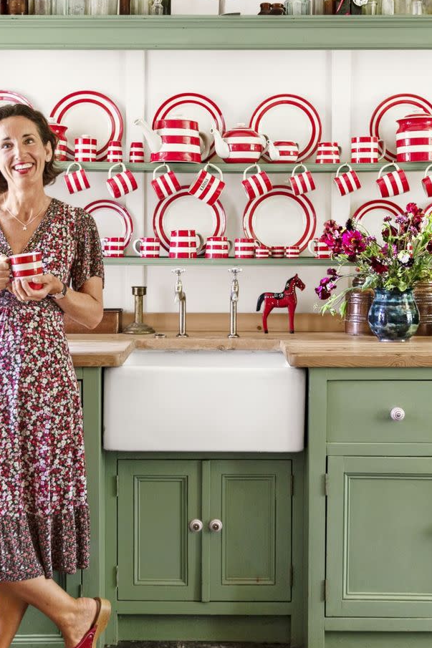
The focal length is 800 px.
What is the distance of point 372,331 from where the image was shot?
9.21ft

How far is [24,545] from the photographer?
2108mm

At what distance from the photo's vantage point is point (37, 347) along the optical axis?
211cm

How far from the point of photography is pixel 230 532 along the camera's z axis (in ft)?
8.58

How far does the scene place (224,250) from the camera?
311cm

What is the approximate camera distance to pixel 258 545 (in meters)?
2.63

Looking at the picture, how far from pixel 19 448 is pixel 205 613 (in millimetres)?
938

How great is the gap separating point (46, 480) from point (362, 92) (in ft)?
6.65

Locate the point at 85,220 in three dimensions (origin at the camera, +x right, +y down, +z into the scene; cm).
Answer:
(-38, -30, 228)

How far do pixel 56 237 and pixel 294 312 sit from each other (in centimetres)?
122

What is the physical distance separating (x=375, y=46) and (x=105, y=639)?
233cm

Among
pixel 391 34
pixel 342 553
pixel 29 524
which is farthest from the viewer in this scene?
pixel 391 34

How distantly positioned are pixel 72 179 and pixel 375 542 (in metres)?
1.69

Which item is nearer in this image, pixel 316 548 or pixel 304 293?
pixel 316 548

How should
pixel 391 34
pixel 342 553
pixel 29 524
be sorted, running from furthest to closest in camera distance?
pixel 391 34 > pixel 342 553 > pixel 29 524

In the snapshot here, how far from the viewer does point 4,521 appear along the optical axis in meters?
2.08

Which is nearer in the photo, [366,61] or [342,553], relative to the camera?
[342,553]

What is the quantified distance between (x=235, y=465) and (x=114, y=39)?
1.66 m

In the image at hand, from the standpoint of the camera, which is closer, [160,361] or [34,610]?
[34,610]

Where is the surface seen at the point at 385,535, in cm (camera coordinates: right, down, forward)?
(52, 65, 252)

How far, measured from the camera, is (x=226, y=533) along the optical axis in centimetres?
262

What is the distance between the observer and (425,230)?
2.80 metres

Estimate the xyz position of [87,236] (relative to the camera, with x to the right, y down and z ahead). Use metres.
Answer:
(-0.37, -0.25, 2.27)
